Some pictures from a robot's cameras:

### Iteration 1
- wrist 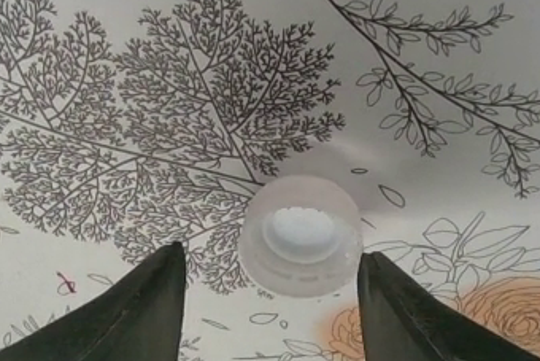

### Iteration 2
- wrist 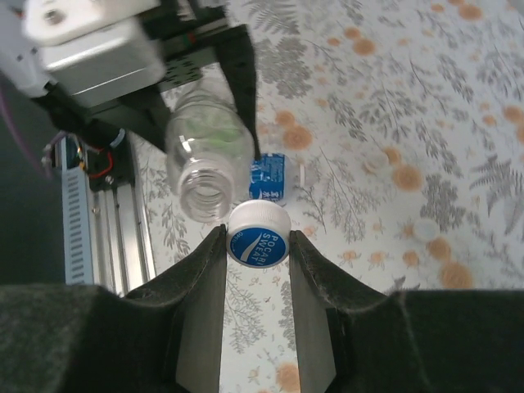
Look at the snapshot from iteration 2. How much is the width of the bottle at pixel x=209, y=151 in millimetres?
56 millimetres

